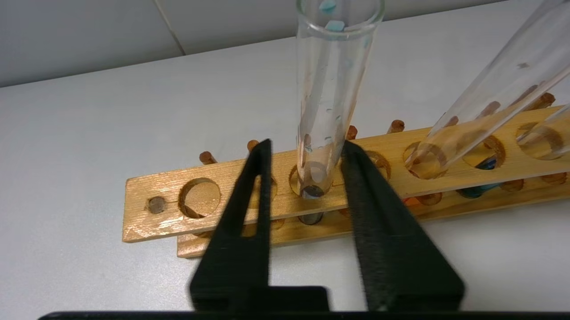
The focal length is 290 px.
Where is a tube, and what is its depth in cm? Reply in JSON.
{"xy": [529, 66], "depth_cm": 8.2}
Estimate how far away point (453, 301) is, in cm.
6.3
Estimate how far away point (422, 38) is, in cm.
30.0
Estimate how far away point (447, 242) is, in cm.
21.1
